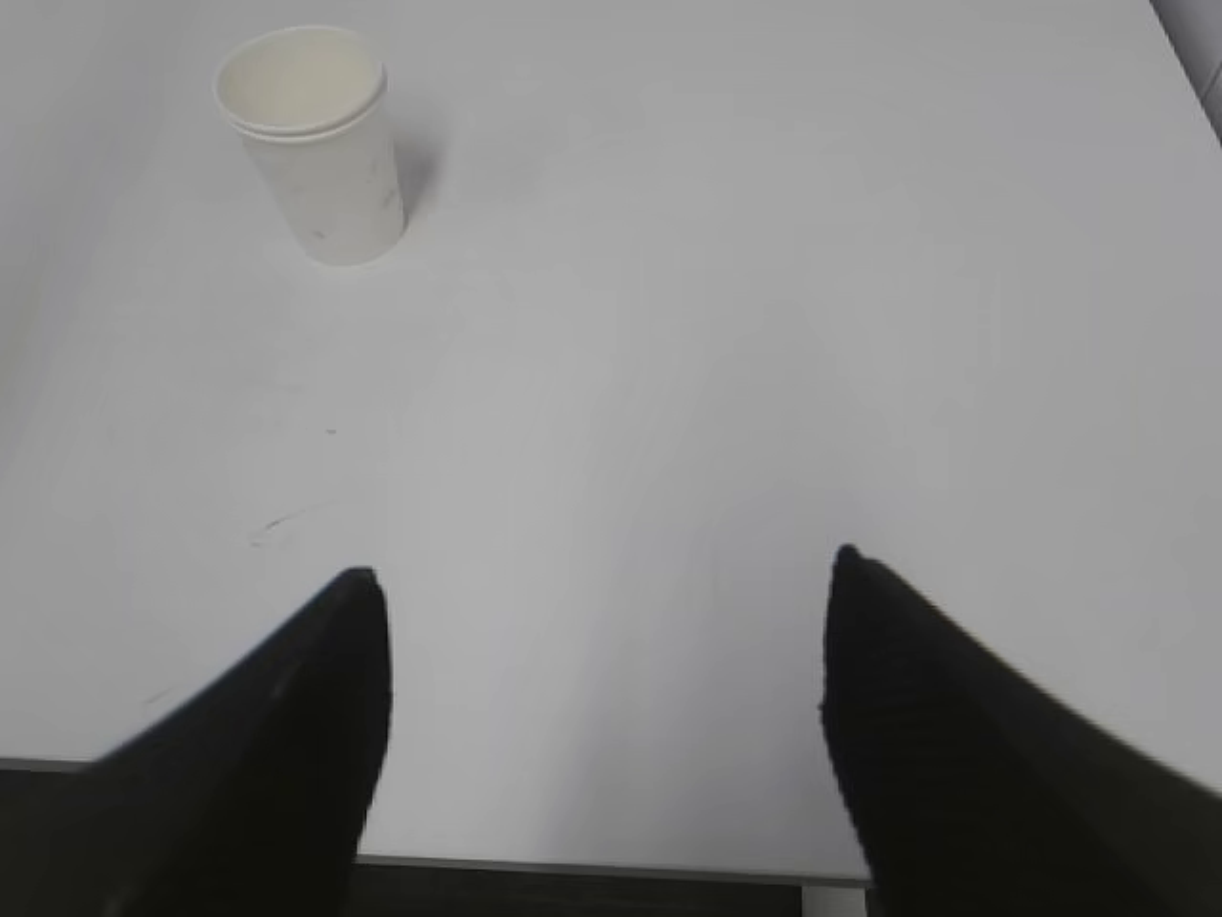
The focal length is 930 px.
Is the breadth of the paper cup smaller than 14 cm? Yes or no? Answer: Yes.
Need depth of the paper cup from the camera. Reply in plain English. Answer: 39.3 cm from the camera.
